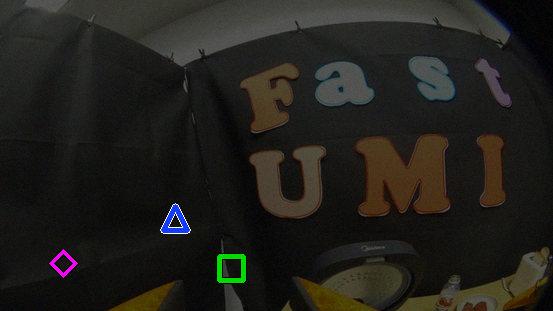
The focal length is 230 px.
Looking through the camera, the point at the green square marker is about 102 centimeters away.
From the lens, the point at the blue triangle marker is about 78 centimeters away.
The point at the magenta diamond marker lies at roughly 29 centimeters from the camera.
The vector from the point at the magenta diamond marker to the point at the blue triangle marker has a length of 51 centimeters.
